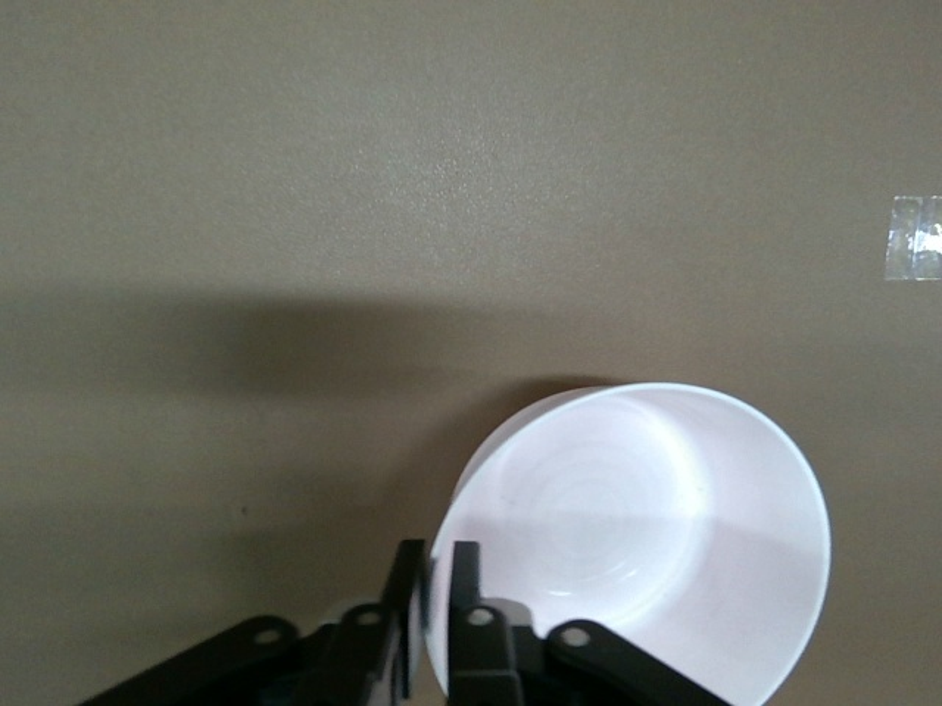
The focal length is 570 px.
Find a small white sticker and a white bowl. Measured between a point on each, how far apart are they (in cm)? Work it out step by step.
Small white sticker: pixel (914, 246), depth ≈ 20.1 cm
White bowl: pixel (652, 511), depth ≈ 20.3 cm
Gap in the image plane ≈ 13.2 cm
Depth gap = 20.3 − 20.1 = 0.2 cm
Total distance = √(gap in the image plane² + depth gap²) = √(13.2² + 0.2²) = 13.2 cm
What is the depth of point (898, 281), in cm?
20.2
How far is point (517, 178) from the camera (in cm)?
17.6
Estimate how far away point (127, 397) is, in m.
0.171
